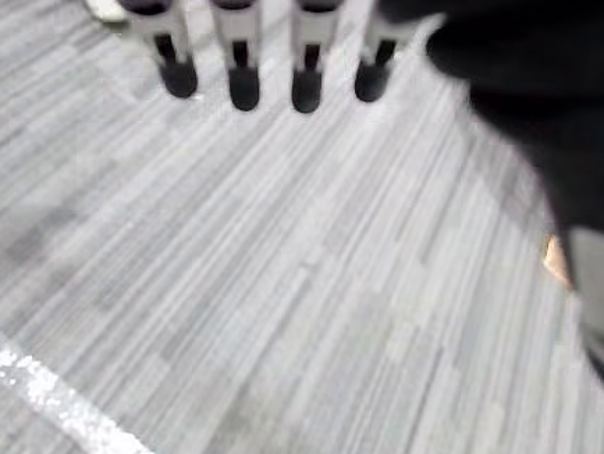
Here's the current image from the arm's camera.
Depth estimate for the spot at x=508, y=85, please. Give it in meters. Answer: Its depth is about 0.069 meters.
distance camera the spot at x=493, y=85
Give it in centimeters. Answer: 7.2 centimeters, roughly.
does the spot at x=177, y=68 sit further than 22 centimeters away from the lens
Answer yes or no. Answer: no
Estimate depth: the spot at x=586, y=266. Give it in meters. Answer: Close to 0.110 meters.
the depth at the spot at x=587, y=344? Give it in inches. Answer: About 5.4 inches.
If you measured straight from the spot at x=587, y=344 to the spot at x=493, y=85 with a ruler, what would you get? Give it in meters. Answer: Straight line: 0.104 meters.
